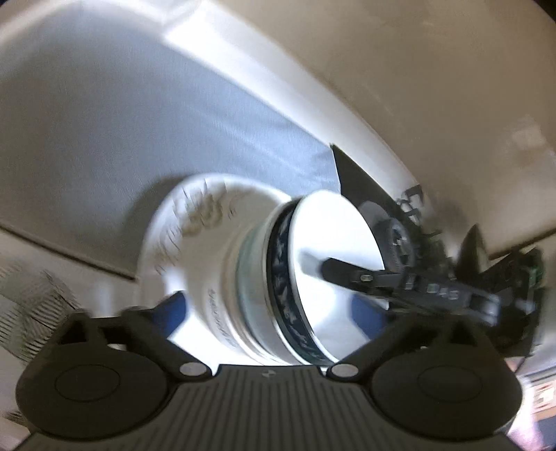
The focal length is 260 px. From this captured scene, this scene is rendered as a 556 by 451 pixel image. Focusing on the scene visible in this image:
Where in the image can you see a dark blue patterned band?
[288, 291]

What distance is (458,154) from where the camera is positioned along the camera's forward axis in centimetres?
50.8

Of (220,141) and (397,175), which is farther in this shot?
(397,175)

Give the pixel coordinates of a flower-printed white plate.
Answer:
(195, 222)

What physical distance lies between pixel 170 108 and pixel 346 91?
345 mm

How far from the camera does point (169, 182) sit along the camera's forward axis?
0.787 feet

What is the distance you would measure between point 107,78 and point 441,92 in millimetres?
579

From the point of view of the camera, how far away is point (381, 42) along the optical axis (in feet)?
1.099

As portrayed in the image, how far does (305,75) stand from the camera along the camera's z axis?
0.420 m

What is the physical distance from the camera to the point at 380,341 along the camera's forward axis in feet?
0.237

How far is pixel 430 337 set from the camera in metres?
0.076

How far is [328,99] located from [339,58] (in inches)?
3.61

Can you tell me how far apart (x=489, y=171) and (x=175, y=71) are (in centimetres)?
76.2

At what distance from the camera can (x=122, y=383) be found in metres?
0.049

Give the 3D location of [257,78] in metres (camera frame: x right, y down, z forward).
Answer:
(-0.022, -0.277, 0.410)

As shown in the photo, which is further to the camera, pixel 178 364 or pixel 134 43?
pixel 134 43

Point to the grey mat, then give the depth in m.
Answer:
(146, 139), 0.236 m

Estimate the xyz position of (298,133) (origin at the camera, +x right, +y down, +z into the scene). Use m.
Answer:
(0.049, -0.166, 0.413)

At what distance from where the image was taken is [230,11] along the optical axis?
317 millimetres

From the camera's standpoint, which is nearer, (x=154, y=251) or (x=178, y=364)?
(x=178, y=364)
